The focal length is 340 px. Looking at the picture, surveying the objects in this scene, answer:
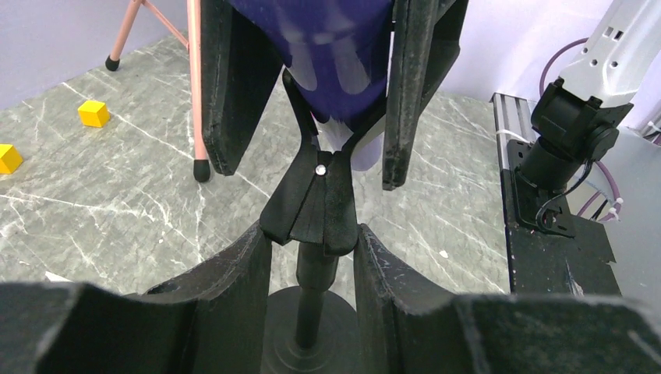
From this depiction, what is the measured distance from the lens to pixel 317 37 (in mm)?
78

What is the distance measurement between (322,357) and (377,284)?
0.207 meters

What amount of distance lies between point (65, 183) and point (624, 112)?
64.7cm

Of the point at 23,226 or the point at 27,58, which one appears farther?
the point at 27,58

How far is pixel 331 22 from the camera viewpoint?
0.074m

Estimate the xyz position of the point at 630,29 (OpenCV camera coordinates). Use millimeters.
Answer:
(292, -155, 324)

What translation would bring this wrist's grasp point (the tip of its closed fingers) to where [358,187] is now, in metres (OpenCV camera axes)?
(0.045, -0.020, 0.295)

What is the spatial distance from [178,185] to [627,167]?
687mm

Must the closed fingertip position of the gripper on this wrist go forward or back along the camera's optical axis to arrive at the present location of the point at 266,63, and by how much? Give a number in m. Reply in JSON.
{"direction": "back", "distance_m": 0.050}

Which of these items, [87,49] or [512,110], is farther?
[512,110]

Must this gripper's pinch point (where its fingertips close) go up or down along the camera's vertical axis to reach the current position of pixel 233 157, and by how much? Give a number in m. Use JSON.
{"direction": "up", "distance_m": 0.025}

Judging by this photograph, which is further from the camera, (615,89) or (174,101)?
(174,101)

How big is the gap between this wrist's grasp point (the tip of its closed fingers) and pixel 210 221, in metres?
0.259

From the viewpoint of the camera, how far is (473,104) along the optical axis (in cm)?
66.1

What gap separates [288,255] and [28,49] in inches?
24.49

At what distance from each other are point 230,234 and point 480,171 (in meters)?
0.369

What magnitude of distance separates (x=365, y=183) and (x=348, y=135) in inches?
12.29

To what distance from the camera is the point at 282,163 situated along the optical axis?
1.514 ft

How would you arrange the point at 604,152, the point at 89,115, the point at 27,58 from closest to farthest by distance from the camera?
1. the point at 604,152
2. the point at 89,115
3. the point at 27,58

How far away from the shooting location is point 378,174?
46.7cm

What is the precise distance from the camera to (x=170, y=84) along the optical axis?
58.1cm

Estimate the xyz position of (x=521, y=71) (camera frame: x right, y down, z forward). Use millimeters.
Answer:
(382, -235, 665)

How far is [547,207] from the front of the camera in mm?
434

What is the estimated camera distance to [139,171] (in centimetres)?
41.9

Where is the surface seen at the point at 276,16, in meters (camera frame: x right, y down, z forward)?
(-0.012, -0.037, 0.073)

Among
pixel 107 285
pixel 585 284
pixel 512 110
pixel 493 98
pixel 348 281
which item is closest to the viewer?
pixel 348 281

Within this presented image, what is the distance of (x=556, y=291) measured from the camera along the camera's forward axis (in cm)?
35.6
